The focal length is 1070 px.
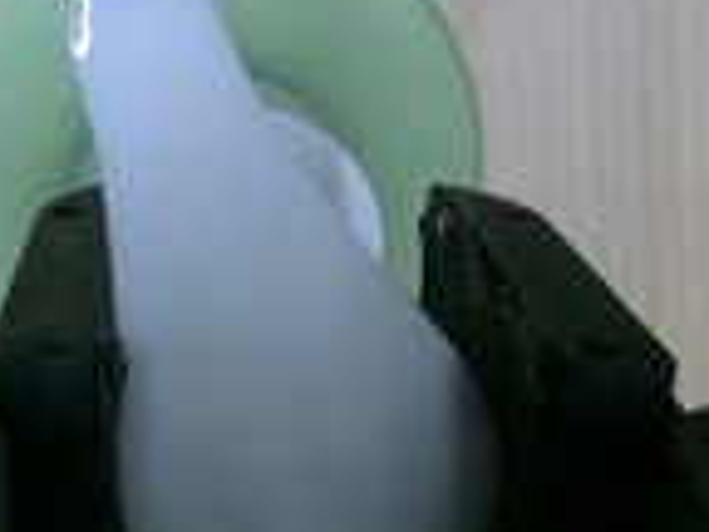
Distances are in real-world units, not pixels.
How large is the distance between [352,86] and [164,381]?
0.100 meters

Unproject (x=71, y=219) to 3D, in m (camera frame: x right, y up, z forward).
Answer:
(-0.028, 0.005, 0.103)

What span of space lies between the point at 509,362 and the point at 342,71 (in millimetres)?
96

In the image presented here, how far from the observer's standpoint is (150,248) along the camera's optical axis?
0.304 ft

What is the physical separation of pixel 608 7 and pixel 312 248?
27.5 centimetres

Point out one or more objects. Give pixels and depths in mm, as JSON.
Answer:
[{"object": "bottle", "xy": [273, 362], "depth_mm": 85}]

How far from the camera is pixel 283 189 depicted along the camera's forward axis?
0.102 meters

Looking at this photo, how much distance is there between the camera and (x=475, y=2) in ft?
1.096

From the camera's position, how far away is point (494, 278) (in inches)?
3.72

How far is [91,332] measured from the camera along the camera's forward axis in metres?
0.078

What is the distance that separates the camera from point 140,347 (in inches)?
3.38

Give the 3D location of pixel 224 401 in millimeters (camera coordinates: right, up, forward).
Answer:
(-10, -10, 83)

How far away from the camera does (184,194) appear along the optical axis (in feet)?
0.331

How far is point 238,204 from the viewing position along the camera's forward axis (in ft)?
0.326

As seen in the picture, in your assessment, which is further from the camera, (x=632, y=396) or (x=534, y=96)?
(x=534, y=96)
